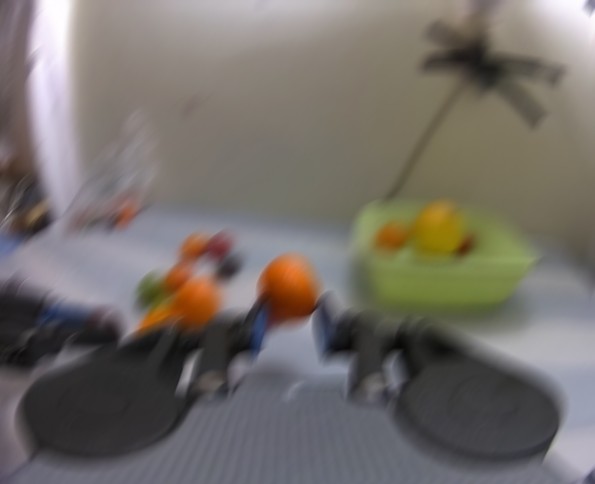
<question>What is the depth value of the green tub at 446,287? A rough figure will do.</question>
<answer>approximately 8 inches</answer>
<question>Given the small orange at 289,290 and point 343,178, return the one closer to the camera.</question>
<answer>the small orange at 289,290</answer>
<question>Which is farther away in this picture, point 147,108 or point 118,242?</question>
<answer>point 147,108</answer>
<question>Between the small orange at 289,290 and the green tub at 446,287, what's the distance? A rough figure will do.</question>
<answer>approximately 6 inches</answer>
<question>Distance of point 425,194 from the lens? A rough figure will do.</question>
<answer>approximately 15 inches</answer>
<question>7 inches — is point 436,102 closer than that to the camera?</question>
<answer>no</answer>
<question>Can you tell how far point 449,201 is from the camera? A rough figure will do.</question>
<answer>approximately 14 inches</answer>
